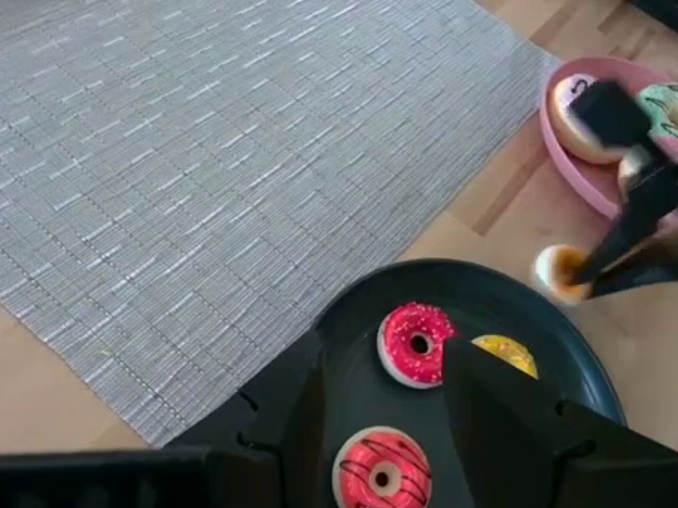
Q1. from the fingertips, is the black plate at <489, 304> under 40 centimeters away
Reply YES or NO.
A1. YES

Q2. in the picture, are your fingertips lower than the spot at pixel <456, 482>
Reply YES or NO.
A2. NO

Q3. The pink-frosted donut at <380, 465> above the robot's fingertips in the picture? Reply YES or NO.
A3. NO

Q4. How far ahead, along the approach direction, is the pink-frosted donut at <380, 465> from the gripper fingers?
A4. 10.8 centimeters

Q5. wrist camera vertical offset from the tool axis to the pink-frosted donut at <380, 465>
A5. down: 12.8 centimeters

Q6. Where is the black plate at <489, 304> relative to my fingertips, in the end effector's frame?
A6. right: 8.6 centimeters; down: 7.8 centimeters; forward: 20.5 centimeters

